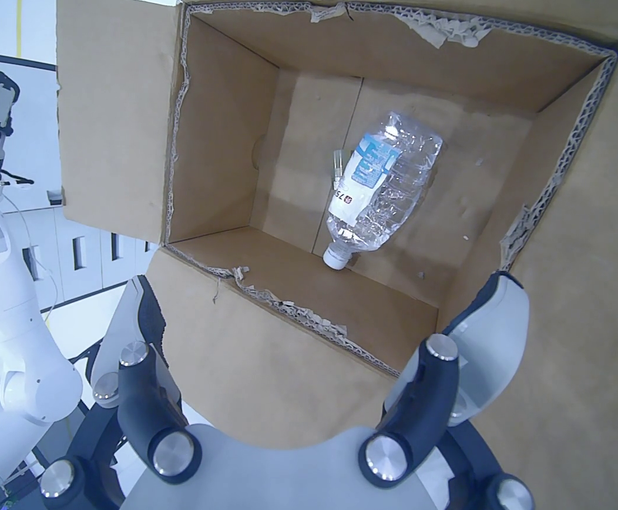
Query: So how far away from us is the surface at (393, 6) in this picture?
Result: 157 mm
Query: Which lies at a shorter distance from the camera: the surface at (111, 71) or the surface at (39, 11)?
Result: The surface at (111, 71)
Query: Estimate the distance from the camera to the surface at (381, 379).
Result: 222 mm
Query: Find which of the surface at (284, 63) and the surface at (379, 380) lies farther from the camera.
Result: The surface at (284, 63)
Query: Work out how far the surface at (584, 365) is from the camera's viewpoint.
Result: 140 mm
